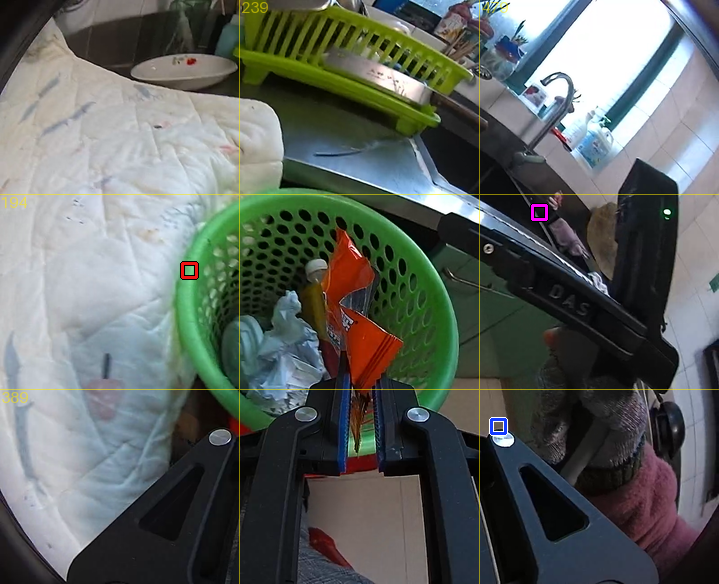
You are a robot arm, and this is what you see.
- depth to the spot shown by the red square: 18 cm
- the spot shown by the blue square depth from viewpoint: 108 cm
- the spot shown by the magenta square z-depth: 88 cm
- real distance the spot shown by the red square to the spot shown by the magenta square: 111 cm
